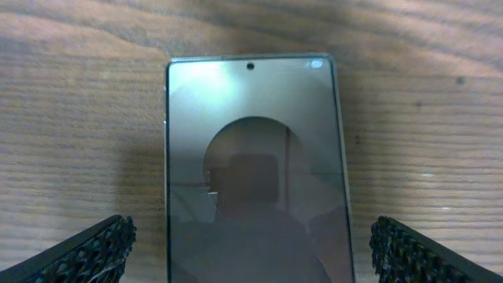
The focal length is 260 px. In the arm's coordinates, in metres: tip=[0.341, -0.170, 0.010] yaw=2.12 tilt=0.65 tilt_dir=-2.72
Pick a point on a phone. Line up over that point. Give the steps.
Phone: pixel (257, 200)
Where the gripper would land: (248, 228)
Offset right in the image ≈ 0.003 m
Offset up in the image ≈ 0.011 m
Image right, in the arm's axes = (cos(yaw), sin(yaw)) = (cos(2.12), sin(2.12)) = (-0.522, 0.853)
Image up, in the arm's axes = (-sin(yaw), cos(yaw)) = (-0.853, -0.522)
Move = offset right × image right + offset up × image up = 0.003 × (-0.522, 0.853) + 0.011 × (-0.853, -0.522) = (-0.011, -0.003) m
Target = tip + move = (0.341, -0.170) + (-0.011, -0.003) = (0.330, -0.173) m
Distance to move = √((-0.011)² + (-0.003)²) = 0.011 m
Already lined up (within 0.02 m)? 0.011 < 0.02, so yes
